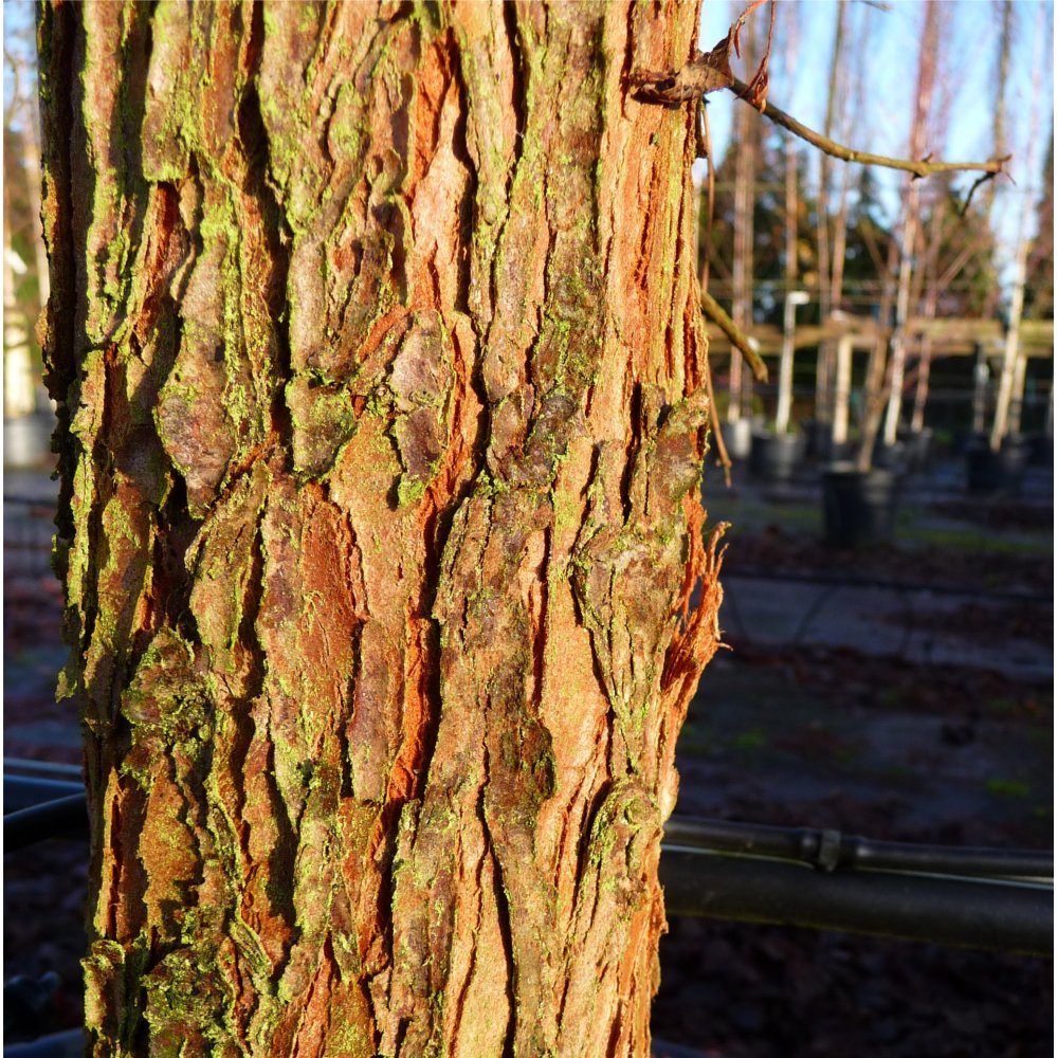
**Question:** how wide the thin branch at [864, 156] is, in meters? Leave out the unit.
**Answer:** 0.006

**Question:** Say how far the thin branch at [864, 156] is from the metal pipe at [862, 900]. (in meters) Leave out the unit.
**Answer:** 0.424

